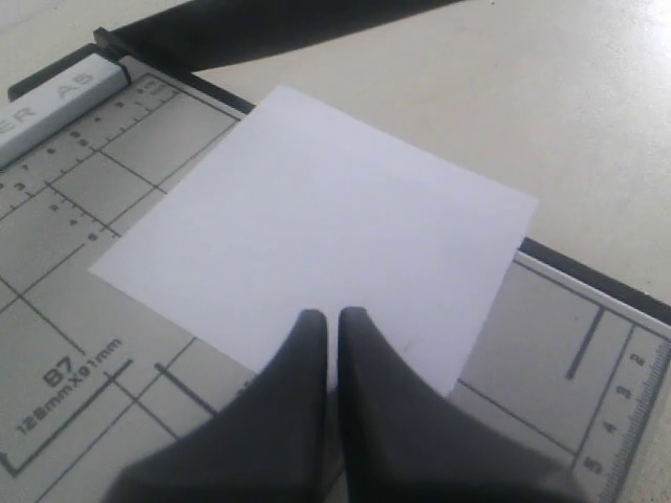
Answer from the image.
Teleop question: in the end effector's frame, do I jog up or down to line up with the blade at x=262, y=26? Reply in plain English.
In the end effector's frame, pointing straight at the blade at x=262, y=26 requires the gripper to move up.

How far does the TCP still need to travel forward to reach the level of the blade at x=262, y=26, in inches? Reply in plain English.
Ignoring sideways offset, the blade at x=262, y=26 is ahead of the fingertips along the gripper's axis by 3.0 in.

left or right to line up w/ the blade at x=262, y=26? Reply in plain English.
The side of the gripper that the blade at x=262, y=26 is on is the left.

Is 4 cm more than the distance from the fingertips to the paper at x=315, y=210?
No.

